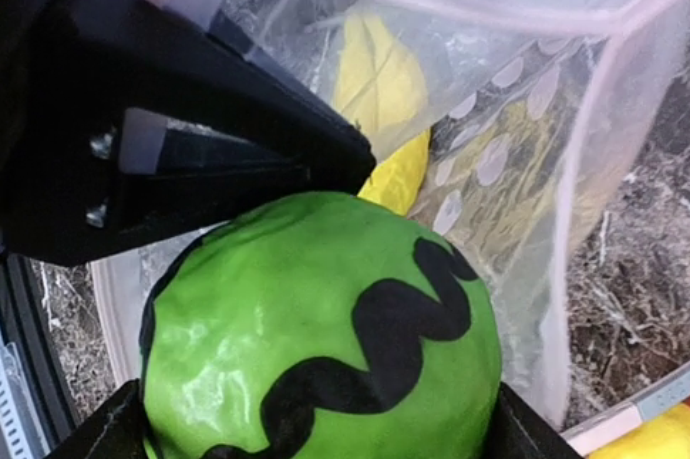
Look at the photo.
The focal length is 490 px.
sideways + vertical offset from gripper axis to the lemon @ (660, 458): right: 17.2 centimeters; down: 11.8 centimeters
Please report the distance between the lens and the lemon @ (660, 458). 16.9 centimeters
